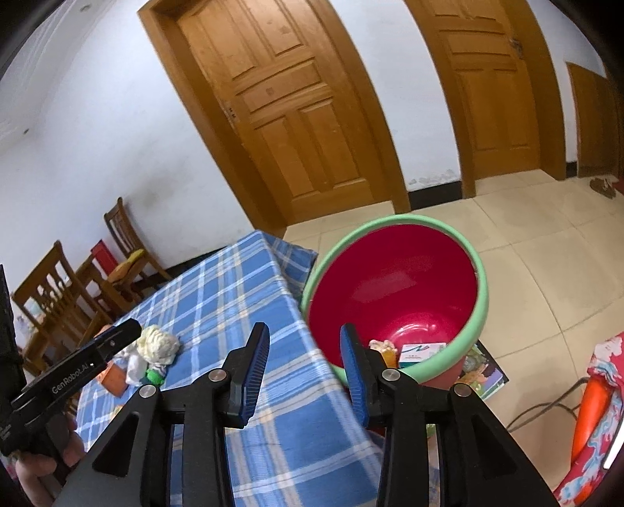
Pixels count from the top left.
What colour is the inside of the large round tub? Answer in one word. Red
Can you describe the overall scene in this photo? The photo shows an indoor room with white walls, a tiled floor, wooden doors and wooden chairs. A checked cloth covers a surface in the foreground, with a large round tub next to it and a few small items on the cloth. Black gripper parts and part of a hand are visible at the lower edge.
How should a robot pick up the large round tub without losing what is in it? Grip it firmly by the rim and keep it upright so the items inside don't spill out.
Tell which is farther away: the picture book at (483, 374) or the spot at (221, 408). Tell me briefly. My answer is the picture book at (483, 374).
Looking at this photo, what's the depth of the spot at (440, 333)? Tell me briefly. Roughly 40.5 cm.
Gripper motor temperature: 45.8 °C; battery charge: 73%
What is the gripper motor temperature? The gripper motor temperature is 45.8 °C.
